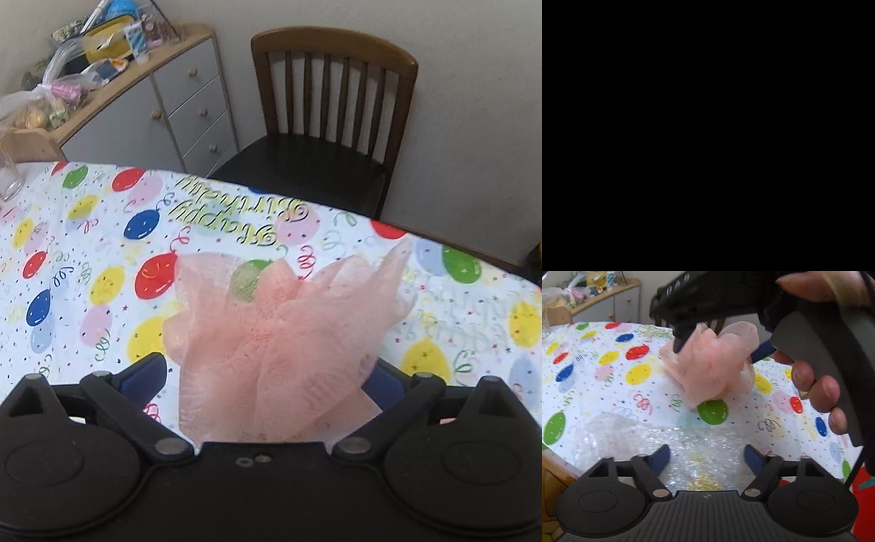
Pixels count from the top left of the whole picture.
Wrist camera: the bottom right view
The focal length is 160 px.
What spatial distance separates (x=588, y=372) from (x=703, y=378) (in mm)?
196

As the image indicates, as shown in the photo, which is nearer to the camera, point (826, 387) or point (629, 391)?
point (826, 387)

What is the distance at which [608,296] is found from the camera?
43.7cm

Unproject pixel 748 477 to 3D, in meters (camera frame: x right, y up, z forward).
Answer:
(0.047, -0.076, 0.160)

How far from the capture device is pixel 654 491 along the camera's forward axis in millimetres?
61

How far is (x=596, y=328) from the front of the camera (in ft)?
0.929

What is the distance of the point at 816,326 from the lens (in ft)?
0.218

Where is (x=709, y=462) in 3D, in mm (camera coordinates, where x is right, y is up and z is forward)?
(2, -56, 157)

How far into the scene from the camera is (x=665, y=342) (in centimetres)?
28.1

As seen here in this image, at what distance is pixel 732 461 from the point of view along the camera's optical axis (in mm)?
166

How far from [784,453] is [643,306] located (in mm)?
1080

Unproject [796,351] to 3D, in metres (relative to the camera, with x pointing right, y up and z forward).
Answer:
(0.061, 0.040, 0.089)

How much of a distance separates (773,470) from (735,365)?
12.7 cm

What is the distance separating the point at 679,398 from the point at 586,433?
0.430 ft

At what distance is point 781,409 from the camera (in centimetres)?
24.3

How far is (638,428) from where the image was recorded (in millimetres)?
168

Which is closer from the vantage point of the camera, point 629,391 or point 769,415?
point 629,391

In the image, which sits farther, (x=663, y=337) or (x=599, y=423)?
(x=663, y=337)

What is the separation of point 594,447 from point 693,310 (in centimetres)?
16.9

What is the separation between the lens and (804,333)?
0.251 ft

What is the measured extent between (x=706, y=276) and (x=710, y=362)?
106mm

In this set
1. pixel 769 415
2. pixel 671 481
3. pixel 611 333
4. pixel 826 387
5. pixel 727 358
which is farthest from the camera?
pixel 611 333

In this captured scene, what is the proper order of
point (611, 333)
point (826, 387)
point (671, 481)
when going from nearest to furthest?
point (826, 387) < point (671, 481) < point (611, 333)
